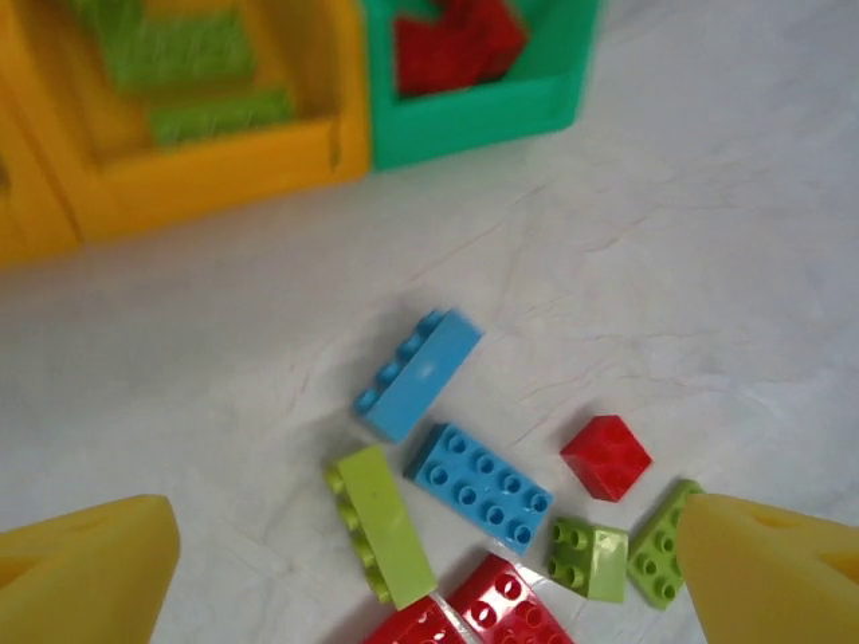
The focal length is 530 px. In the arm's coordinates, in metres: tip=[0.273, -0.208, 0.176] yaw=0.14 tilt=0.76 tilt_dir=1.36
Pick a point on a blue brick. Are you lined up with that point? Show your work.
Blue brick: at (454, 468)
Where the gripper would land if lowered vertically: (315, 485)
Offset right in the picture ≈ 0.060 m
Offset up in the picture ≈ 0.007 m
Picture right, in the arm's axes = (cos(yaw), sin(yaw)) = (cos(0.14), sin(0.14)) = (0.990, 0.140)
Picture up, in the arm's axes = (-sin(yaw), cos(yaw)) = (-0.140, 0.990)
Move = offset right × picture right + offset up × picture up = 0.060 × (0.990, 0.140) + 0.007 × (-0.140, 0.990) = (0.058, 0.015) m
Goal = tip + move = (0.273, -0.208) + (0.058, 0.015) = (0.331, -0.193) m
Length of the move = √(0.058² + 0.015²) = 0.060 m
Lined up (within 0.02 m)? 0.060 ≥ 0.02, so no
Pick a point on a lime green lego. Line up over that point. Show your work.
Lime green lego: at (371, 509)
Where the gripper would land if lowered vertically: (315, 485)
Offset right in the picture ≈ 0.018 m
Offset up in the picture ≈ -0.009 m
Picture right, in the arm's axes = (cos(yaw), sin(yaw)) = (cos(0.14), sin(0.14)) = (0.990, 0.140)
Picture up, in the arm's axes = (-sin(yaw), cos(yaw)) = (-0.140, 0.990)
Move = offset right × picture right + offset up × picture up = 0.018 × (0.990, 0.140) + (-0.009) × (-0.140, 0.990) = (0.019, -0.006) m
Goal = tip + move = (0.273, -0.208) + (0.019, -0.006) = (0.292, -0.214) m
Length of the move = √(0.019² + (-0.006)²) = 0.01992 m
Lined up before moving (within 0.02 m)? 0.01992 < 0.02, so yes
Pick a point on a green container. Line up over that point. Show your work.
Green container: at (534, 99)
Where the gripper would land if lowered vertically: (315, 485)
Offset right in the picture ≈ 0.095 m
Offset up in the picture ≈ 0.186 m
Picture right, in the arm's axes = (cos(yaw), sin(yaw)) = (cos(0.14), sin(0.14)) = (0.990, 0.140)
Picture up, in the arm's axes = (-sin(yaw), cos(yaw)) = (-0.140, 0.990)
Move = offset right × picture right + offset up × picture up = 0.095 × (0.990, 0.140) + 0.186 × (-0.140, 0.990) = (0.068, 0.197) m
Goal = tip + move = (0.273, -0.208) + (0.068, 0.197) = (0.341, -0.011) m
Length of the move = √(0.068² + 0.197²) = 0.208 m
Lined up before moving (within 0.02 m)? 0.208 ≥ 0.02, so no
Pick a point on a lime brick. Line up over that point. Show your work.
Lime brick: at (588, 550)
Where the gripper would land if lowered vertically: (315, 485)
Offset right in the picture ≈ 0.121 m
Offset up in the picture ≈ -0.031 m
Picture right, in the arm's axes = (cos(yaw), sin(yaw)) = (cos(0.14), sin(0.14)) = (0.990, 0.140)
Picture up, in the arm's axes = (-sin(yaw), cos(yaw)) = (-0.140, 0.990)
Move = offset right × picture right + offset up × picture up = 0.121 × (0.990, 0.140) + (-0.031) × (-0.140, 0.990) = (0.124, -0.014) m
Goal = tip + move = (0.273, -0.208) + (0.124, -0.014) = (0.397, -0.222) m
Length of the move = √(0.124² + (-0.014)²) = 0.125 m
Lined up before moving (within 0.02 m)? 0.125 ≥ 0.02, so no
